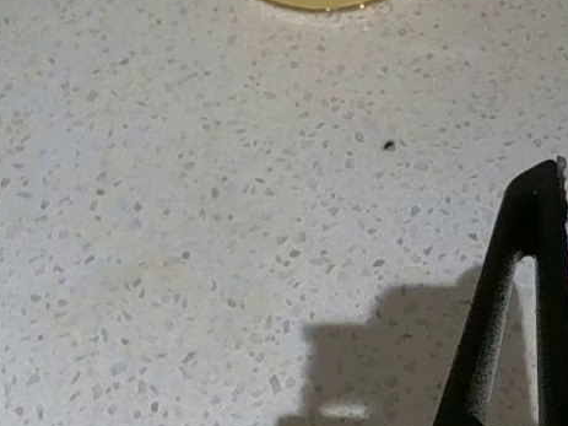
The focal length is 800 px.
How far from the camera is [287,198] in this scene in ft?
0.977

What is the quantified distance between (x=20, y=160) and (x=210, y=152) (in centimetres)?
6.9

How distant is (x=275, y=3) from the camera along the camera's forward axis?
33.6 cm

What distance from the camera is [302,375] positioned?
0.269m

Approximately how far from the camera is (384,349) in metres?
0.267

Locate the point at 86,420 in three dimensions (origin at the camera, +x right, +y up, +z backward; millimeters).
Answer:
(-61, -67, -278)

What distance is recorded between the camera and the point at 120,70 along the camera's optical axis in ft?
1.097

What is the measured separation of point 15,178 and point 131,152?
0.138 feet

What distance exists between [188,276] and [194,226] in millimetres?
19

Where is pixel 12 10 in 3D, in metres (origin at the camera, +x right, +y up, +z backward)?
(-0.105, 0.081, -0.356)

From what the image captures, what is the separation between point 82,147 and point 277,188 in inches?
2.97

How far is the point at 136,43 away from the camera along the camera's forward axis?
339mm

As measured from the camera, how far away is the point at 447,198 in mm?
286

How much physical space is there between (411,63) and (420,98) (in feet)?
0.056

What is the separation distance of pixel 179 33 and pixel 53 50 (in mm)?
49

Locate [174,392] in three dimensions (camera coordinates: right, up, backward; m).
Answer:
(-0.034, -0.059, -0.275)

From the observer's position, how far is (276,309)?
0.921ft

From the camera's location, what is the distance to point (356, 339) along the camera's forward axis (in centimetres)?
27.0
